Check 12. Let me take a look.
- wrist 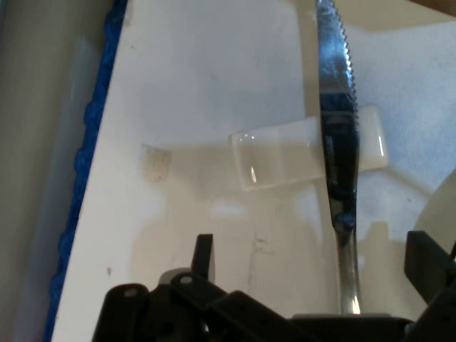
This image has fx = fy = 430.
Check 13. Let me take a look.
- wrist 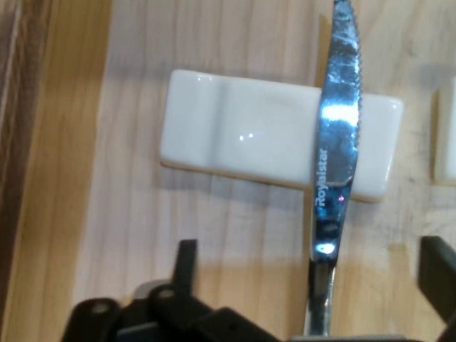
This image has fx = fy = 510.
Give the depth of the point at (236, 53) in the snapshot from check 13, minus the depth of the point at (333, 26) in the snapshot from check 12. 0.053 m.
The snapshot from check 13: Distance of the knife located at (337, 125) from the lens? 0.220 m.
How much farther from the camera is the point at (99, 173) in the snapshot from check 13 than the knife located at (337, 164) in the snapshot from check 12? 0.049 m.
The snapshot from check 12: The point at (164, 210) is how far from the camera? 0.246 m.
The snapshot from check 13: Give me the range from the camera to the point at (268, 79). 0.249 m.
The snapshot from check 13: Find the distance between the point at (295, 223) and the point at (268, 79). 0.070 m.
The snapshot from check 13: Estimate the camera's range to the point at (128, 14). 0.264 m.
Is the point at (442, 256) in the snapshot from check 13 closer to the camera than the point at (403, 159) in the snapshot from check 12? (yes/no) Yes.
